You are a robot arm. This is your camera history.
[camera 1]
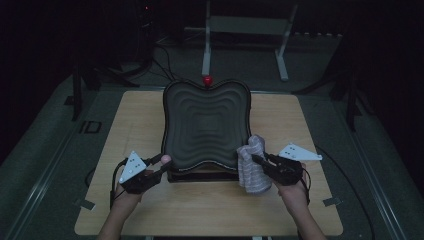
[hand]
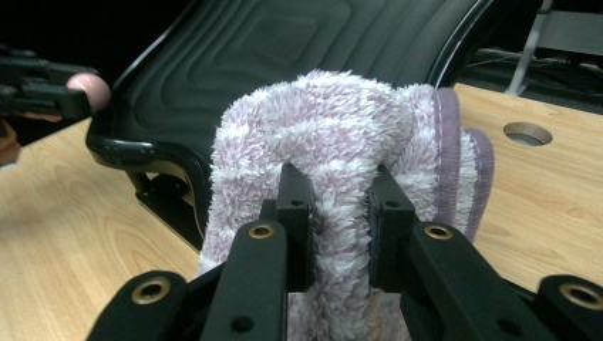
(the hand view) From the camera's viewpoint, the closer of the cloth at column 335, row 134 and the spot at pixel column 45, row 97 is the cloth at column 335, row 134.
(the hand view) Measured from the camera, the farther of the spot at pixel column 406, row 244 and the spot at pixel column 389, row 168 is the spot at pixel column 389, row 168.
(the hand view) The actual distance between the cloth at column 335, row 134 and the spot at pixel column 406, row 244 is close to four centimetres.
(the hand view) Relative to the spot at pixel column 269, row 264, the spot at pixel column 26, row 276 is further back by twenty-two centimetres.
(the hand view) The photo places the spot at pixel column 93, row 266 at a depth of twenty-eight centimetres.
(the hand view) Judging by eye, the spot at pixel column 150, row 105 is twenty-eight centimetres from the camera.
